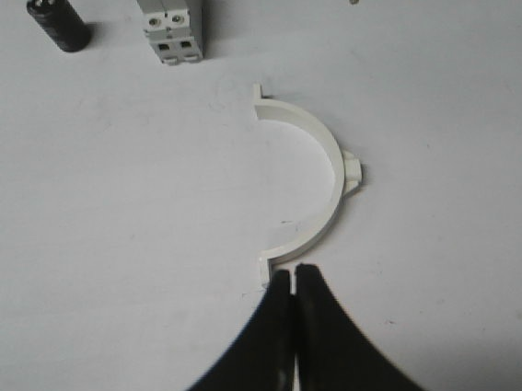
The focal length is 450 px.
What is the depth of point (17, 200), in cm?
33.9
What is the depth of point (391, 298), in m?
0.292
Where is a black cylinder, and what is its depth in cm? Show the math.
Pixel: (50, 8)
Edge pixels: (46, 31), (73, 8)
Span in the image = √((73 - 46)² + (31 - 8)²) = 35 px
Physical span ≈ 2.8 cm
Depth = focal length × physical span / span in the image = 450 × 2.8 / 35 = 36.0 cm
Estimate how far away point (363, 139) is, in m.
0.338
